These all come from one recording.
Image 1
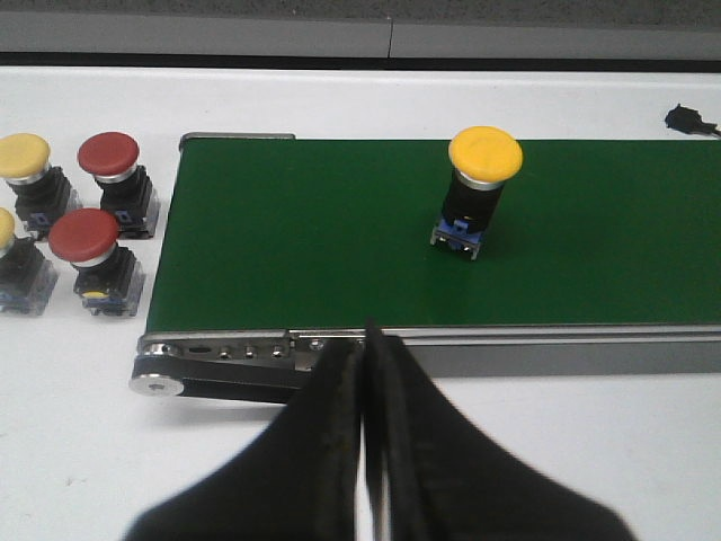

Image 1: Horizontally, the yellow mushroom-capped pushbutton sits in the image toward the left.
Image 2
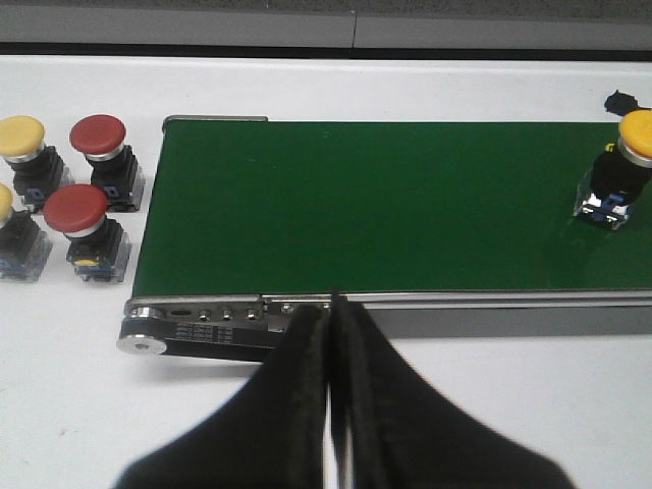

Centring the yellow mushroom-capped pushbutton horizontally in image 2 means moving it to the right.
